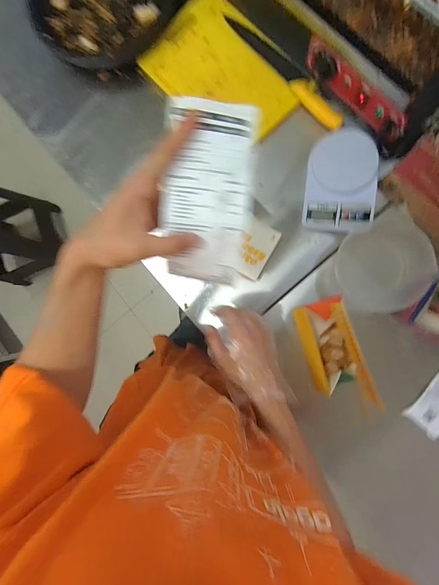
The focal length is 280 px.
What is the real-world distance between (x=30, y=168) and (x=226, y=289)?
210.2 cm

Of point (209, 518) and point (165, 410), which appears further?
point (165, 410)

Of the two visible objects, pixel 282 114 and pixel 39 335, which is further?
pixel 282 114

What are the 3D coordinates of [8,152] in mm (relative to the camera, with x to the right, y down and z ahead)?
(-1529, -1014, 2027)

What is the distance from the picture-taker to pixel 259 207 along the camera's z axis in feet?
2.011

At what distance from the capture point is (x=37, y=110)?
71.2cm

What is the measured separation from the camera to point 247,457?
12.26 inches

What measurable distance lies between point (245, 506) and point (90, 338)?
215mm

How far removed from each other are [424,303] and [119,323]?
1332mm

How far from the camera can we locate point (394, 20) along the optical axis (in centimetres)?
45.5

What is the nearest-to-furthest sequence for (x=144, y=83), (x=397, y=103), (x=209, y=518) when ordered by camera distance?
(x=209, y=518) < (x=397, y=103) < (x=144, y=83)

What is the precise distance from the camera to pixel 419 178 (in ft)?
1.511

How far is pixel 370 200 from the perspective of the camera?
1.837 feet

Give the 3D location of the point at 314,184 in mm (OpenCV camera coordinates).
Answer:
(194, -221, 570)

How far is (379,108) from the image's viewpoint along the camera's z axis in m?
0.505

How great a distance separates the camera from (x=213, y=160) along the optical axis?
0.257 metres

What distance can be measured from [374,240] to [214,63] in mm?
520

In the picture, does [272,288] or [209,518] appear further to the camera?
[272,288]

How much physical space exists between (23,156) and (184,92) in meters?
2.042

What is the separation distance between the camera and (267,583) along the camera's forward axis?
172 mm

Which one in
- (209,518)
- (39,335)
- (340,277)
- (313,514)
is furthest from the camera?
(340,277)

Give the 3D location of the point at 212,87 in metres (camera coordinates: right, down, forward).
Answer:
(-0.016, -0.454, 0.620)

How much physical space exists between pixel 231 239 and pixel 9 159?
8.285 ft
